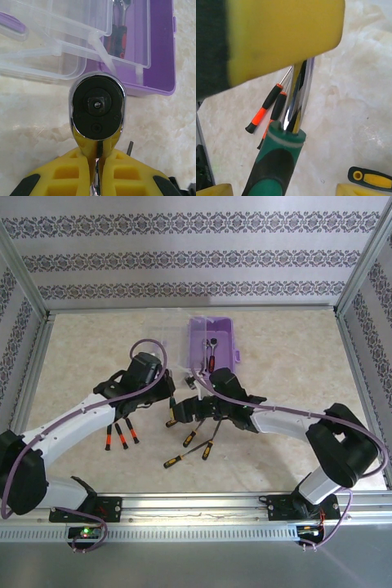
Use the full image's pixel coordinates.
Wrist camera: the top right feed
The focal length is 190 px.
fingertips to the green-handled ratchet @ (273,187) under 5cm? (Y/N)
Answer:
Y
